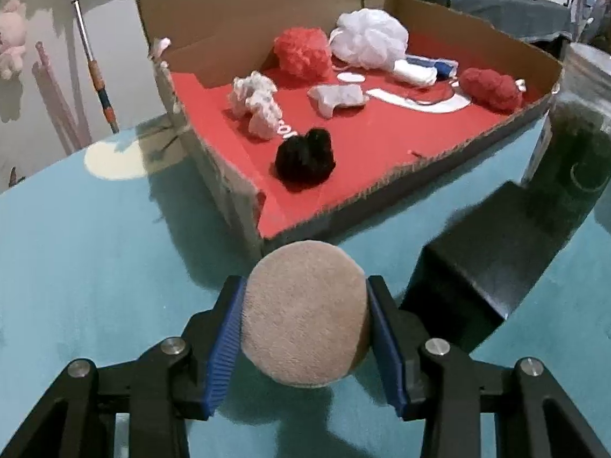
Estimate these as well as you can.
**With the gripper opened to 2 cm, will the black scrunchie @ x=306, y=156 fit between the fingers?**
no

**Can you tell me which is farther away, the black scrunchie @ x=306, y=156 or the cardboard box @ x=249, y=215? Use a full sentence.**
Between the black scrunchie @ x=306, y=156 and the cardboard box @ x=249, y=215, the more distant from the lens is the black scrunchie.

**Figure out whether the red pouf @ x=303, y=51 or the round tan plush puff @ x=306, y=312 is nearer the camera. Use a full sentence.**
Of the two, the round tan plush puff @ x=306, y=312 and the red pouf @ x=303, y=51, the one nearest the camera is the round tan plush puff.

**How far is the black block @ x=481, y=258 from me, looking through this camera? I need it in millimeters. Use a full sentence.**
The range from the camera to the black block @ x=481, y=258 is 103 mm.

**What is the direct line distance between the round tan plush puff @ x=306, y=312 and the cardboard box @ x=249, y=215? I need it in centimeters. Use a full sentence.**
The direct distance between the round tan plush puff @ x=306, y=312 and the cardboard box @ x=249, y=215 works out to 5.8 cm.

